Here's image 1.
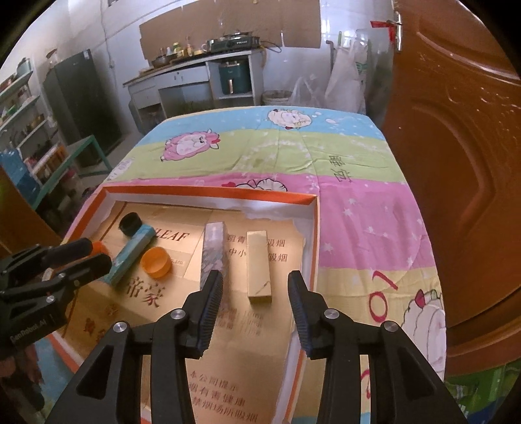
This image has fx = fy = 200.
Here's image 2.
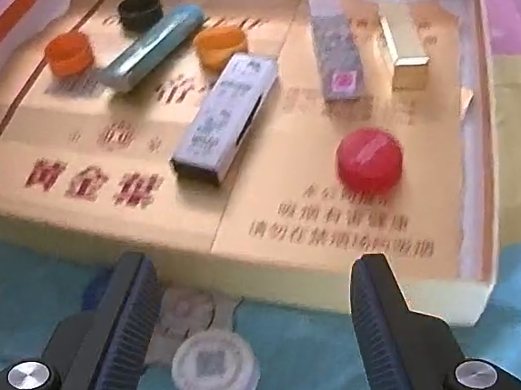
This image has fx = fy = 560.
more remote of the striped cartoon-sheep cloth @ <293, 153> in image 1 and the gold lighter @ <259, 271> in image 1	the striped cartoon-sheep cloth
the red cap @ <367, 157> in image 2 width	3 cm
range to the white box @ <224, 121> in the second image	27 cm
